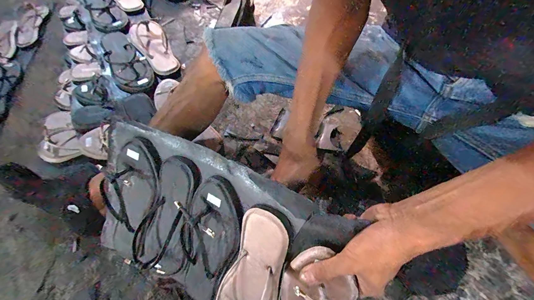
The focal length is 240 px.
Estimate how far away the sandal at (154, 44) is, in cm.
68.5
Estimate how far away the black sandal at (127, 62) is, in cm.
65.5
